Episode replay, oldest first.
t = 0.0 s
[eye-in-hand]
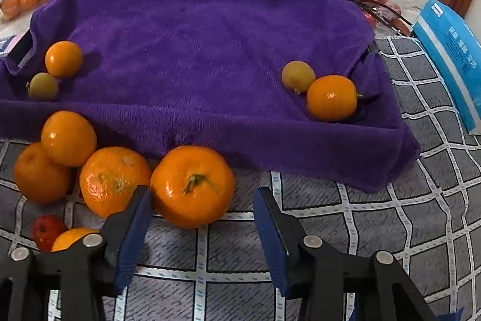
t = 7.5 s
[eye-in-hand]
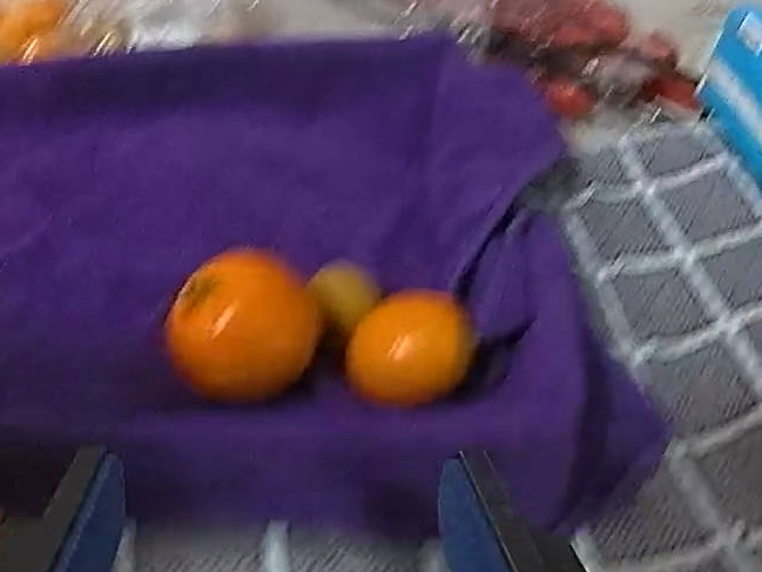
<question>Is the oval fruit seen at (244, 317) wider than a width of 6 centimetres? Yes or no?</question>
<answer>No.</answer>
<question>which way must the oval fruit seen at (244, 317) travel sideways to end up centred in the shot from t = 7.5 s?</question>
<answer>Right.</answer>
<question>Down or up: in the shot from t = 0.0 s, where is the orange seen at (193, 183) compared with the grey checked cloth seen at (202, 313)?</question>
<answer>Up.</answer>
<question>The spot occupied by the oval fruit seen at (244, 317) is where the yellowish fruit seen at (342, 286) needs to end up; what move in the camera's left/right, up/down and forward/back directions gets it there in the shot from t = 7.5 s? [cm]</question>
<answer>2.9 centimetres left / 0.9 centimetres down / 2.5 centimetres back.</answer>
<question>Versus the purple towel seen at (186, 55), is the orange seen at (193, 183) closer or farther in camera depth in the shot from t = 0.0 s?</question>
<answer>Closer.</answer>
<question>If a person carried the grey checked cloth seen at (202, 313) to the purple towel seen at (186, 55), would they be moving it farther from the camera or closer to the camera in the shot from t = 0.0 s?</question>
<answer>Farther.</answer>
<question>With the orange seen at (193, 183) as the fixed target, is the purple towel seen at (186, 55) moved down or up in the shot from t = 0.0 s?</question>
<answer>Down.</answer>
